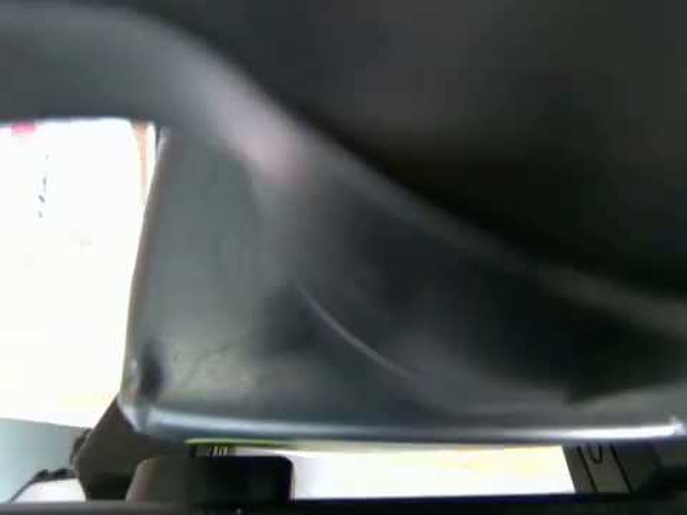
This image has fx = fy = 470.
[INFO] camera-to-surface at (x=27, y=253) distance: 28.9cm.
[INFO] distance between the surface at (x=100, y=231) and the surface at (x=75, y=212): 2.2cm.
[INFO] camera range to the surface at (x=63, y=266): 28.7cm.
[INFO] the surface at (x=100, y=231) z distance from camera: 27.8cm.
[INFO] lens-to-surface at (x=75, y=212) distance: 28.3cm.
